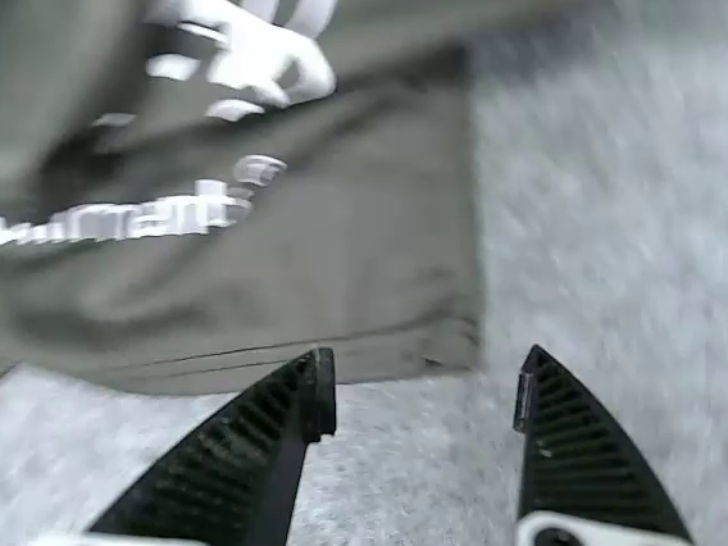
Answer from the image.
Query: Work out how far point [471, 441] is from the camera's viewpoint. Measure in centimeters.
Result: The camera is 22.3 cm from point [471, 441].
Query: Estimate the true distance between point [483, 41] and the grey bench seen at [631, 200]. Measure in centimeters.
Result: I get 7.9 cm.
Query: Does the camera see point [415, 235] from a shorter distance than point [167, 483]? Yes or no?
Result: no
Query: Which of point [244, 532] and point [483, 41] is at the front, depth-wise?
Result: Point [244, 532] is nearer the lens.
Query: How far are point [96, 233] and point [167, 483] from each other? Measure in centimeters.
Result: About 14.9 cm apart.
